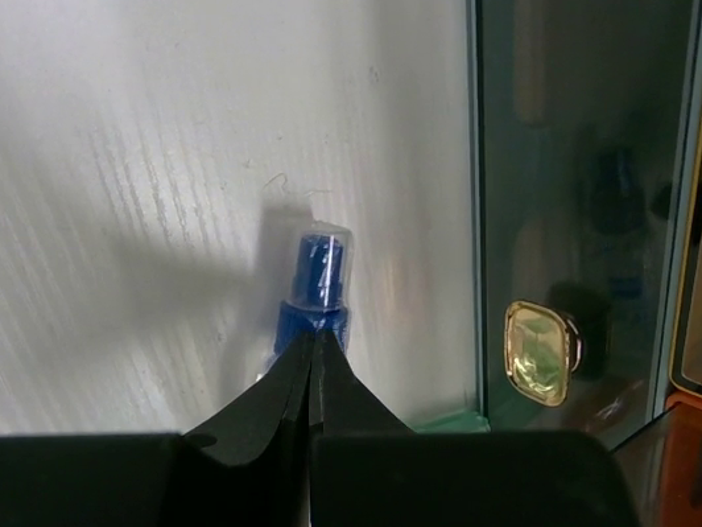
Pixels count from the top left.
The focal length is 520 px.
What is the depth value of the surface at x=404, y=136?
Maybe 188 millimeters.

Distance of the surface at x=224, y=226 from the lens?
About 157 millimeters from the camera.

The surface at x=591, y=264 is how far from the surface at x=475, y=227?
54 millimeters or so.

How much distance separates the camera from the surface at x=383, y=149?
The depth is 184 millimeters.

